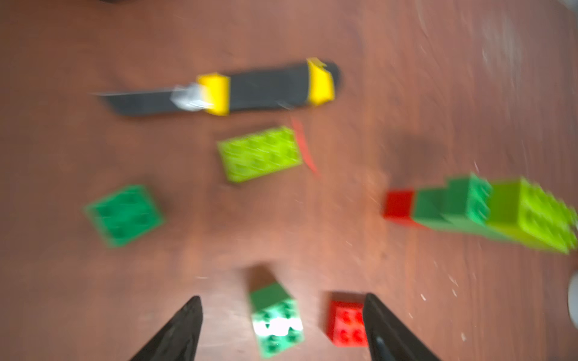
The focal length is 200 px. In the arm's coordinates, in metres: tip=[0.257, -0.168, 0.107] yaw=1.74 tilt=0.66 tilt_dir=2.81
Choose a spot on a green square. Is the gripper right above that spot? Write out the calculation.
Green square: pixel (276, 318)
Going straight down, the gripper lands at: (248, 255)
Gap right in the image ~ 0.014 m
Gap up in the image ~ -0.037 m
Image right, in the arm's axes = (cos(yaw), sin(yaw)) = (cos(1.74), sin(1.74)) = (-0.168, 0.986)
Image up, in the arm's axes = (-sin(yaw), cos(yaw)) = (-0.986, -0.168)
Move = gap right * image right + gap up * image up = 0.014 * (-0.168, 0.986) + (-0.037) * (-0.986, -0.168) = (0.034, 0.020) m
Target = tip + move = (0.257, -0.168) + (0.034, 0.020) = (0.291, -0.148) m
Length of the move = sqrt(0.034**2 + 0.020**2) = 0.039 m
Lined up (within 0.02 m)? 0.039 >= 0.02, so no
